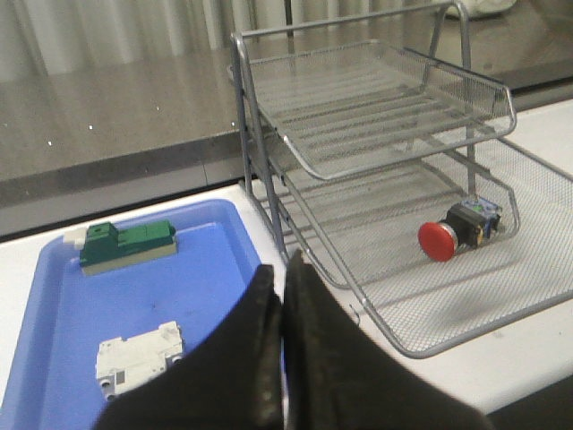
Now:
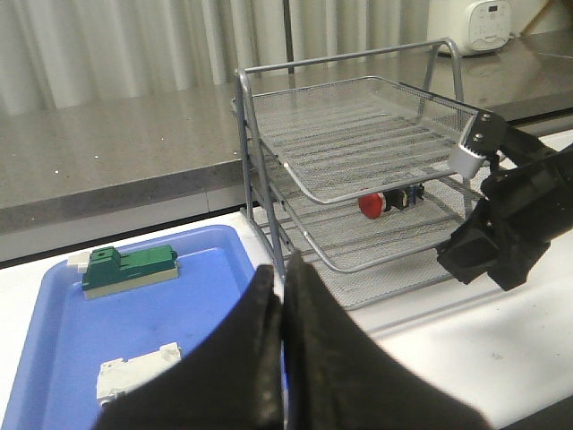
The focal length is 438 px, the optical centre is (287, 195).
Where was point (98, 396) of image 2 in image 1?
[98, 376]
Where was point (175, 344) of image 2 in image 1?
[174, 323]
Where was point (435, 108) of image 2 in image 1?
[440, 76]
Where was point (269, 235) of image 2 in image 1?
[268, 209]
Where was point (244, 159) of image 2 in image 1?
[242, 131]
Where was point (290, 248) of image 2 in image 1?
[290, 225]
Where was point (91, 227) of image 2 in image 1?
[87, 201]
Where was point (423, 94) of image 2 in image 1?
[427, 60]
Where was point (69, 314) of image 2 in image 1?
[67, 291]
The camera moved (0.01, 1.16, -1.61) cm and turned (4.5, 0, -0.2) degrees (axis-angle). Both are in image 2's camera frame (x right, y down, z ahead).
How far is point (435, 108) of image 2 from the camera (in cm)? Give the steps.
Match in image 1: (440, 76)
Lens distortion: small
Corrected for the turn = (440, 76) rotated by (-4.5, 0, 0.2) degrees = (438, 113)
Parallax in y = 113 − 108 = 5 px, too small to triangulate
Depth ≈ 60.3 cm
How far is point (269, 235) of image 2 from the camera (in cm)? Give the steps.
Match in image 1: (268, 209)
Lens distortion: small
Corrected for the turn = (268, 209) rotated by (-4.5, 0, 0.2) degrees = (268, 244)
Parallax in y = 244 − 235 = 9 px, too small to triangulate
Depth ≈ 67.3 cm
